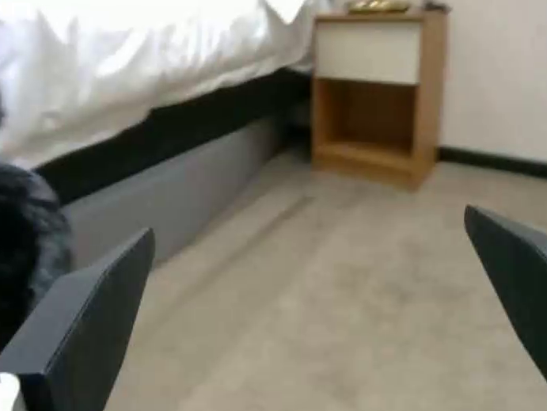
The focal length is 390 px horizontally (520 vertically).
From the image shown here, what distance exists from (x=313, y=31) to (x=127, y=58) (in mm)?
754

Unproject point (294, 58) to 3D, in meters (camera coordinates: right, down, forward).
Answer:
(0.072, -0.372, 1.295)

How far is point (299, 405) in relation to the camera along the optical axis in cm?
63.9

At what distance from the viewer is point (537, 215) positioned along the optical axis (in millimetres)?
1136

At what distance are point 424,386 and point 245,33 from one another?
804mm

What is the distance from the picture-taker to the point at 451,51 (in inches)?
56.34

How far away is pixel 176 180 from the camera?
1.012 m

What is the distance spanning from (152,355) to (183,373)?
8.0cm

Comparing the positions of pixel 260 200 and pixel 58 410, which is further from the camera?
pixel 260 200

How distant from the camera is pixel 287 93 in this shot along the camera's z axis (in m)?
1.460

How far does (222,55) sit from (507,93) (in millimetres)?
1027

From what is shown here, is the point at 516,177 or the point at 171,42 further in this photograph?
the point at 516,177

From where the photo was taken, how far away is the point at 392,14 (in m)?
1.194

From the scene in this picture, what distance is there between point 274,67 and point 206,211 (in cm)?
40.9

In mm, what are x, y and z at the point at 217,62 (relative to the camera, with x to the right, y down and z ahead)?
(-147, -280, 1013)

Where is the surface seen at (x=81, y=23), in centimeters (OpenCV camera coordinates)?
(-35.6, -25.3, 71.4)

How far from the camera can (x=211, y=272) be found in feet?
3.170

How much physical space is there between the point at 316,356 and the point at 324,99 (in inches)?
36.34

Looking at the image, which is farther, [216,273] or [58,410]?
[216,273]

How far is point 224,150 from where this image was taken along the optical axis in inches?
47.54

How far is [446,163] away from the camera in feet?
4.971

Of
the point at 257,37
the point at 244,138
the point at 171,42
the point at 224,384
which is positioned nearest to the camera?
the point at 224,384

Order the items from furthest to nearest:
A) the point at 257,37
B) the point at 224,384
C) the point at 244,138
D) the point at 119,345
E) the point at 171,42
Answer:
the point at 244,138, the point at 257,37, the point at 171,42, the point at 224,384, the point at 119,345
